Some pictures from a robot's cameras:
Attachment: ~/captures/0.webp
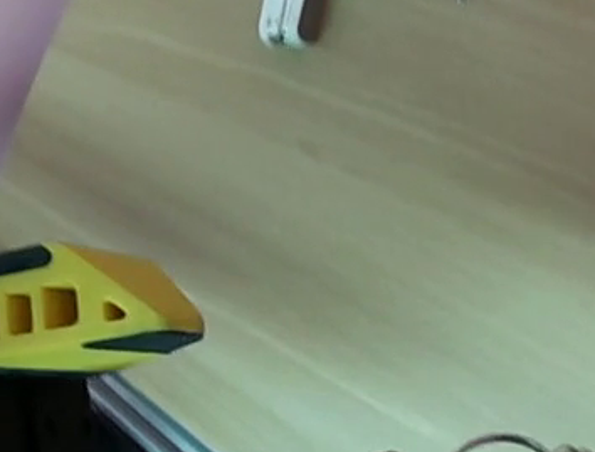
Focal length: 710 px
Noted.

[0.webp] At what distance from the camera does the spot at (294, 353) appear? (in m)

0.497 meters.

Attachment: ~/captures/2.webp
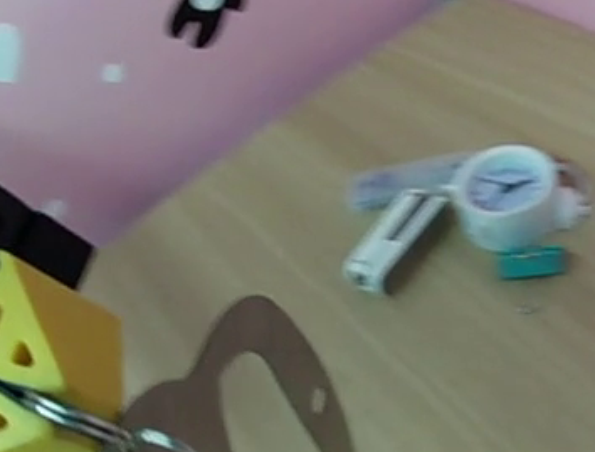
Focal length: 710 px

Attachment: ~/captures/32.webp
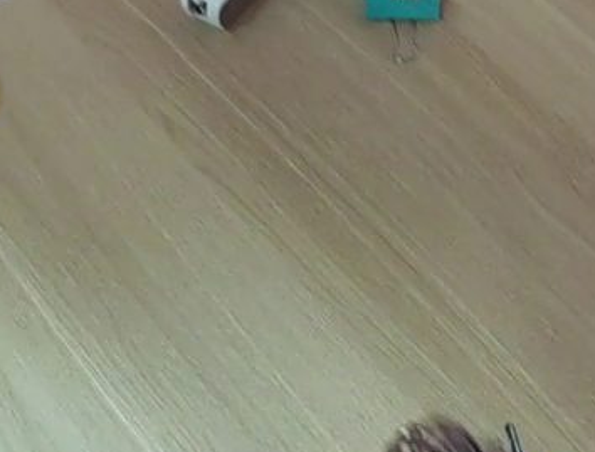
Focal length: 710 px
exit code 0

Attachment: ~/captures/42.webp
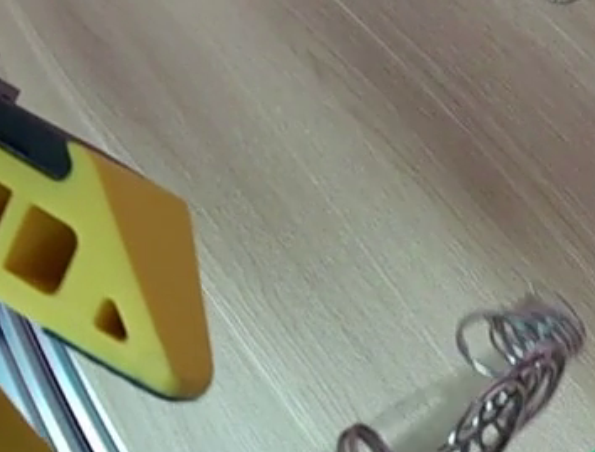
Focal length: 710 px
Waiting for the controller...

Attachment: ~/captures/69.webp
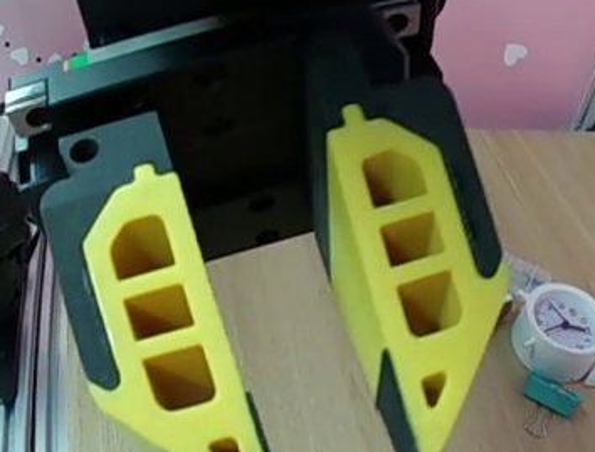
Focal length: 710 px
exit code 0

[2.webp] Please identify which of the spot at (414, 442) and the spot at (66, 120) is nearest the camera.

The spot at (414, 442).

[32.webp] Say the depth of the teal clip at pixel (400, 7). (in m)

0.461 meters.

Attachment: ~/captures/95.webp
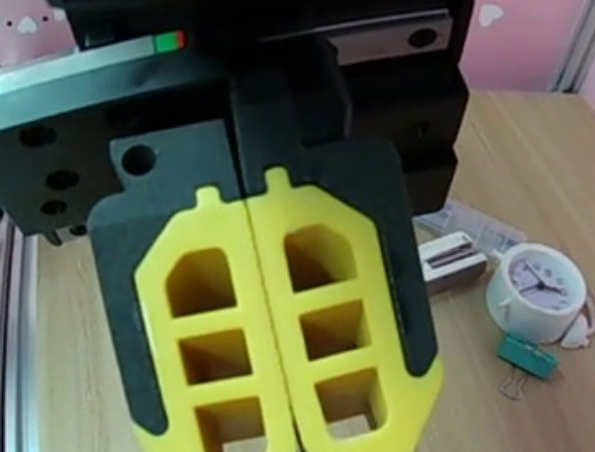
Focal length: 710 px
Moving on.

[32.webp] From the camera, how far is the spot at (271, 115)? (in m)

0.452 meters.

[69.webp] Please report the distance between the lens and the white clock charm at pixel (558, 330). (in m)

0.612 meters.

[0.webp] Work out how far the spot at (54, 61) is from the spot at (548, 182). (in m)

0.509 meters.

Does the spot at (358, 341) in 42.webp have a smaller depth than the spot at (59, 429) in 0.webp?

Nope.

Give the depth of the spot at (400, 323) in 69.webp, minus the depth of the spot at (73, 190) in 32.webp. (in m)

-0.324 meters.

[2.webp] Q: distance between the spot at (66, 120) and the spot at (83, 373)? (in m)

0.714 meters.

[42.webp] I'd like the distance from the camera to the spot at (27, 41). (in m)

0.527 meters.

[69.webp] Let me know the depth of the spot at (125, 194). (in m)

0.128 meters.

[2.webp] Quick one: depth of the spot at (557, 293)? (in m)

0.524 meters.

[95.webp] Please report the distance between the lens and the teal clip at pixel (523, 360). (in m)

0.585 meters.

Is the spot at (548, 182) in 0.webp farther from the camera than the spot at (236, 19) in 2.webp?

Nope.

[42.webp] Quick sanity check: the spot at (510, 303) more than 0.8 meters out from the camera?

Nope.

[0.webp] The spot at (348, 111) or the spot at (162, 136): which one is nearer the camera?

The spot at (348, 111).

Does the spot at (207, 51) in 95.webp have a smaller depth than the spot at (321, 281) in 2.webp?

Yep.

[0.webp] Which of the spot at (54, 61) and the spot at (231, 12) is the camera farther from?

The spot at (54, 61).

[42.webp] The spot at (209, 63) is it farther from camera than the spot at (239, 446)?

Yep.

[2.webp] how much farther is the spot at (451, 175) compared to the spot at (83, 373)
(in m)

0.513 meters.

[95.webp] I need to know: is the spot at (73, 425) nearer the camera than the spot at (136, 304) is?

Nope.

